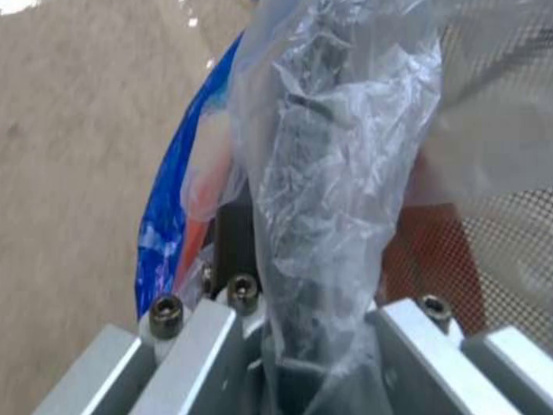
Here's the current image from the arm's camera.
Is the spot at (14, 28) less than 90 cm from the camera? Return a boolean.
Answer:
true
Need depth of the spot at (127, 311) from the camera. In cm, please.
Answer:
approx. 39.1 cm
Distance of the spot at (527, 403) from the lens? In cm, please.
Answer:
approx. 7.6 cm
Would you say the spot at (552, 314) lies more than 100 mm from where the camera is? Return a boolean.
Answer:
true
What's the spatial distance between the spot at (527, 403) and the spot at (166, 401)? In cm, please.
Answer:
approx. 6.6 cm
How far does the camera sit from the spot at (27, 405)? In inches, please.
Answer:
approx. 13.0 in
